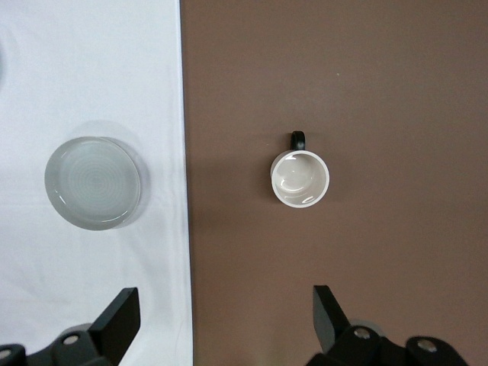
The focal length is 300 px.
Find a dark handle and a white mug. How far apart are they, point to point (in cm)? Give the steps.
Dark handle: pixel (297, 135), depth ~ 51.3 cm
White mug: pixel (300, 178), depth ~ 56.0 cm
Gap across the image ~ 7.6 cm
Depth gap = 56.0 - 51.3 = 4.7 cm
Straight-line distance = sqrt(gap across the image**2 + depth gap**2) = sqrt(7.6**2 + 4.7**2) = 8.9 cm
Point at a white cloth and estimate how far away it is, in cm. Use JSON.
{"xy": [90, 68], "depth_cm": 53.3}
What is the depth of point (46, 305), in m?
0.63
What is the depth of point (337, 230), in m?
0.59
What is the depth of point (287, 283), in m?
0.61
